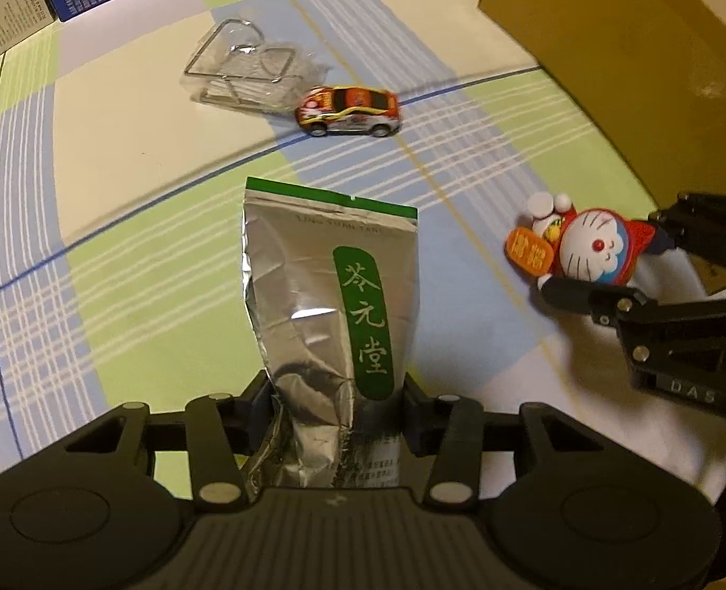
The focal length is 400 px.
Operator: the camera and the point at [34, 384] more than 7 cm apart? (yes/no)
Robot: yes
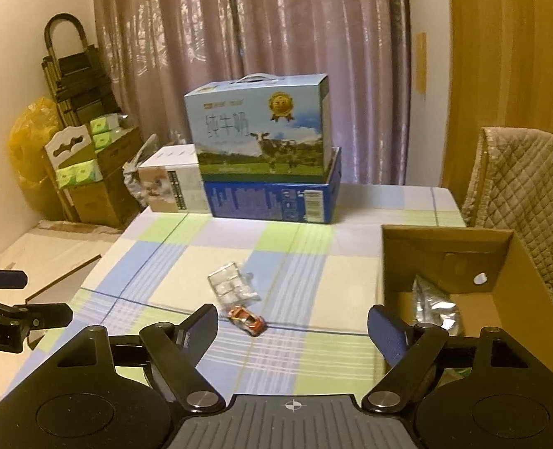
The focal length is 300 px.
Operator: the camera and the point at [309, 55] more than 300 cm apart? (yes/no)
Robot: no
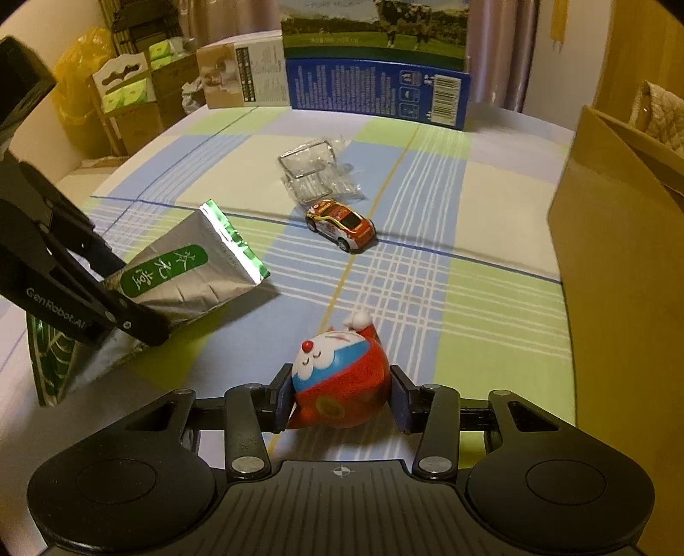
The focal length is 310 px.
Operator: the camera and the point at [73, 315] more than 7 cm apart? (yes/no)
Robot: yes
